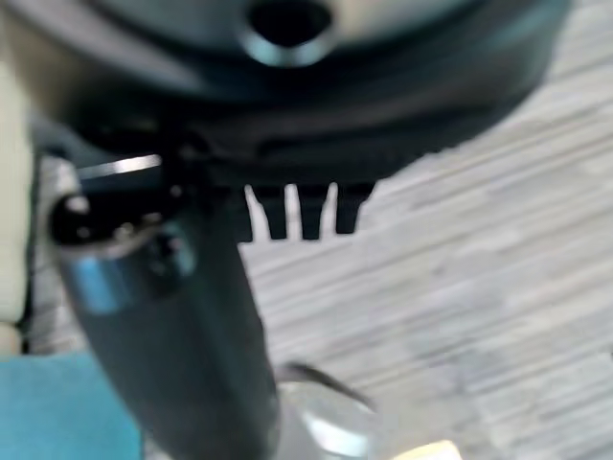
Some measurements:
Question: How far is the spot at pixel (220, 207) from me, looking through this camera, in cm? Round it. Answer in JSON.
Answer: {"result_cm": 8}

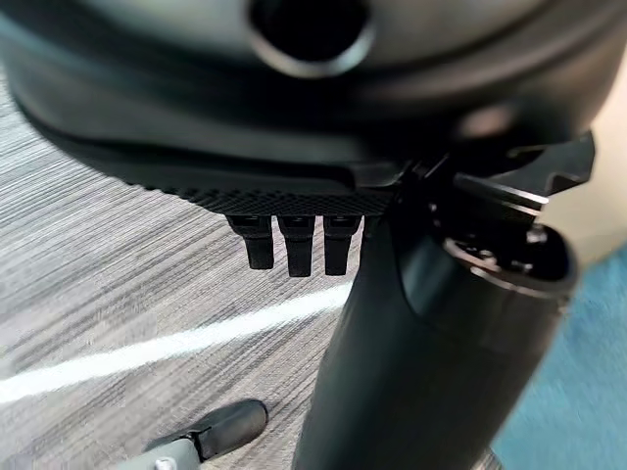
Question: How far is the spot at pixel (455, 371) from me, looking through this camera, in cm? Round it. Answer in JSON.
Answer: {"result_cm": 7}

